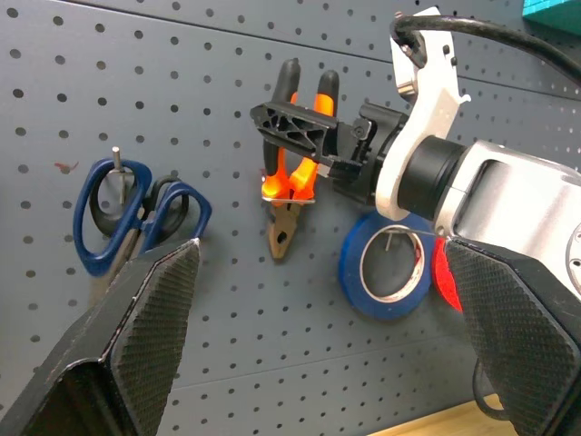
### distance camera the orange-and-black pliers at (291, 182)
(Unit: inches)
11 inches

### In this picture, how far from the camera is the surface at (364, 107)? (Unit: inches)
9 inches

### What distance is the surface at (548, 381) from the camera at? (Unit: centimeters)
6 centimeters

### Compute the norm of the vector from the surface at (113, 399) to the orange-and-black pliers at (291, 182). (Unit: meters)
0.23 meters

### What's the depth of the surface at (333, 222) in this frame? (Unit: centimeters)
34 centimeters

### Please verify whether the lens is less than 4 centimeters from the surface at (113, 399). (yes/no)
No

